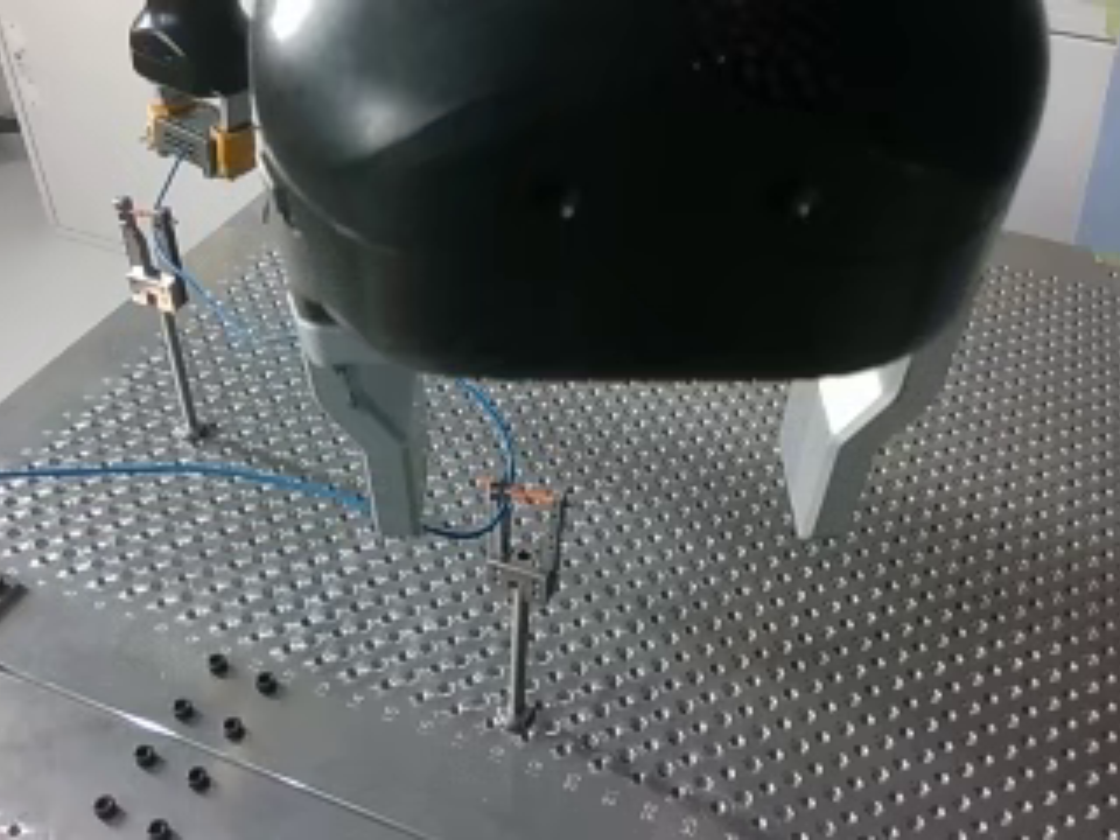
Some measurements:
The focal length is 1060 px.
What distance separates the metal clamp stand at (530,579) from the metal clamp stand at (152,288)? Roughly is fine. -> Roughly 12 inches
